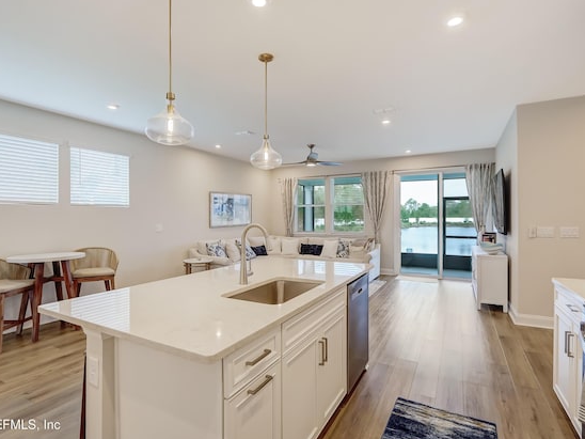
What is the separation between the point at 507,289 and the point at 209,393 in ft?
15.5

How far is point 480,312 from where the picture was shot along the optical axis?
4438 millimetres

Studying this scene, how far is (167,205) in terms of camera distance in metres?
5.42

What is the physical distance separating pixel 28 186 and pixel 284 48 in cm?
345

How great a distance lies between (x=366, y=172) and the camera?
7330 millimetres

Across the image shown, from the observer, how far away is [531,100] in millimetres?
3679

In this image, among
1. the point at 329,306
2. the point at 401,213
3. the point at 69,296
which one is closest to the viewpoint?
the point at 329,306

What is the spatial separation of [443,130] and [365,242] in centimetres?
269

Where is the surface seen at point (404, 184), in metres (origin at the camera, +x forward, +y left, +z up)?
(7.22, -2.56, 0.81)

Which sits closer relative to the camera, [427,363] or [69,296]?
[427,363]

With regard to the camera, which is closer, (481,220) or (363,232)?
(481,220)

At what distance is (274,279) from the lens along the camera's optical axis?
2.23 meters

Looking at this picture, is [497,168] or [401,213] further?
[401,213]

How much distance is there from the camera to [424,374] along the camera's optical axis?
2.71 m

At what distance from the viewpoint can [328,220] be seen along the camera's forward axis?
7.87 m

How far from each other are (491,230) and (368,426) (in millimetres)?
5549

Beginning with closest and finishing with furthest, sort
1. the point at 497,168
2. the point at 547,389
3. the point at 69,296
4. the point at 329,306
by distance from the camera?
the point at 329,306, the point at 547,389, the point at 69,296, the point at 497,168

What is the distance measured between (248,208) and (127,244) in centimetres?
318

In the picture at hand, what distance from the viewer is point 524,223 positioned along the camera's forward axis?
382 cm

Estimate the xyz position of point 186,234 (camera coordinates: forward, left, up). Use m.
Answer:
(5.81, 2.01, -0.28)

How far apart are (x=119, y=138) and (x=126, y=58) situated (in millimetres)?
2405

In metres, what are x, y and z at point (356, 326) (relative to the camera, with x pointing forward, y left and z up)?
(2.42, -0.49, -0.82)

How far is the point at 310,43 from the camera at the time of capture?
2390mm
